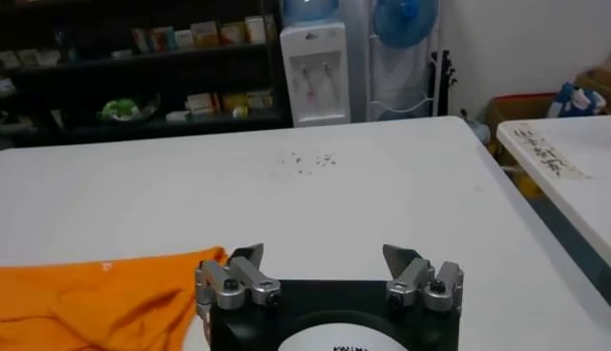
<question>what is distance of pixel (x=38, y=43) to the camera
1. 1.9 m 2. 0.9 m</question>
<answer>1.</answer>
<question>need distance pixel (x=499, y=34) to pixel (x=505, y=325)
1. 3.4 m 2. 6.5 m 3. 1.8 m</question>
<answer>3.</answer>
<question>At what distance from the camera does pixel (x=167, y=197) appear?
1. 0.6 m 2. 1.1 m</question>
<answer>1.</answer>
<question>Estimate how far pixel (x=373, y=36) lies from pixel (x=117, y=29) in the physical scene.
1. 0.7 m 2. 3.2 m 3. 6.8 m 4. 1.5 m</question>
<answer>4.</answer>
<question>At what distance from the camera does pixel (x=300, y=254) appear?
1. 0.4 m 2. 0.6 m 3. 0.3 m</question>
<answer>1.</answer>
<question>I want the depth gap: how far behind pixel (x=505, y=325) is pixel (x=499, y=34)?
1. 0.8 m 2. 0.3 m 3. 1.4 m 4. 0.4 m</question>
<answer>3.</answer>
